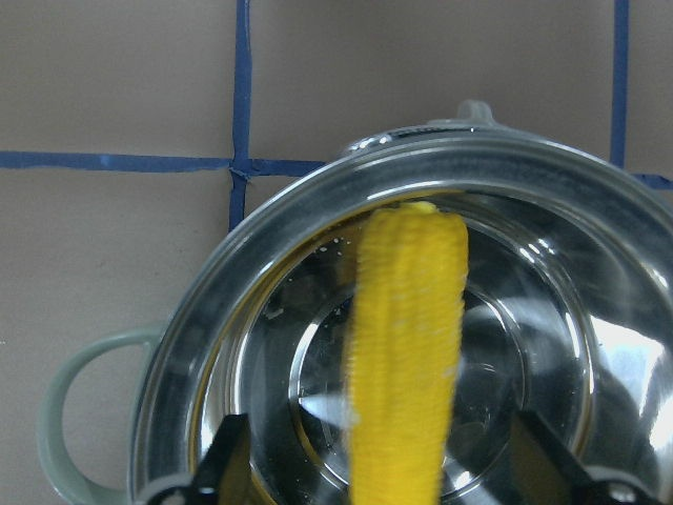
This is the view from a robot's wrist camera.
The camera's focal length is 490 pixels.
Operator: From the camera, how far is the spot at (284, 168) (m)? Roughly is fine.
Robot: 0.30 m.
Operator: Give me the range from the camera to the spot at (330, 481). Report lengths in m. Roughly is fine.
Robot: 0.27 m.
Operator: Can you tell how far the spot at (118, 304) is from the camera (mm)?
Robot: 295 mm.
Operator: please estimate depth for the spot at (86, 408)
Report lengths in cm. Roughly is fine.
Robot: 30 cm.
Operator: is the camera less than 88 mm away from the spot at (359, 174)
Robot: No.
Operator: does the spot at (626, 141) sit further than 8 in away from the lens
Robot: Yes.
